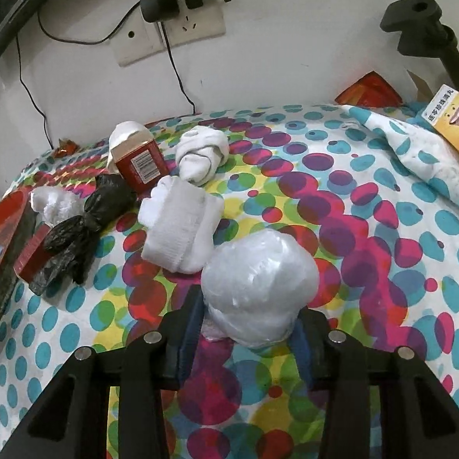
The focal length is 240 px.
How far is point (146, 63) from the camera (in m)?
0.264
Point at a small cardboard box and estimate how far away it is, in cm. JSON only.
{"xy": [140, 162], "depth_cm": 20.5}
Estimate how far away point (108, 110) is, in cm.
33.2
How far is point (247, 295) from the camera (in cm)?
9.1
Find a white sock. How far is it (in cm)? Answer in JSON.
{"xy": [181, 216], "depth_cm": 13.4}
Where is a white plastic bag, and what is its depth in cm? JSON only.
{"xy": [259, 279], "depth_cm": 8.9}
